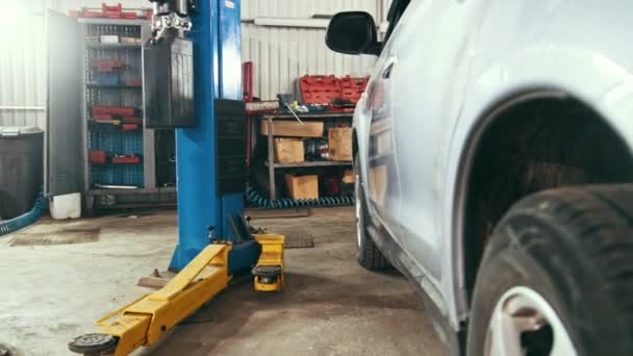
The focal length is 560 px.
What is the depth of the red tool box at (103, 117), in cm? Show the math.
Edges: (92, 117), (112, 117)
Real size ≈ 24.4 cm
Size in pixels = 112 − 92 = 20 px
Depth = focal length × real size / size in pixels = 560 × 24.4 / 20 = 683.2 cm
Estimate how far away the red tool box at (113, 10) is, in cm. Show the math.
Edges: (101, 10), (122, 10)
Real size ≈ 26.3 cm
Size in pixels = 122 − 101 = 21 px
Depth = focal length × real size / size in pixels = 560 × 26.3 / 21 = 701.3 cm
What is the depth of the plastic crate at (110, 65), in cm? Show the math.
Edges: (90, 65), (125, 65)
Real size ≈ 41.0 cm
Size in pixels = 125 − 90 = 35 px
Depth = focal length × real size / size in pixels = 560 × 41.0 / 35 = 656.0 cm
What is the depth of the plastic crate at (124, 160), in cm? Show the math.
Edges: (111, 159), (141, 159)
Real size ≈ 35.7 cm
Size in pixels = 141 − 111 = 30 px
Depth = focal length × real size / size in pixels = 560 × 35.7 / 30 = 666.4 cm
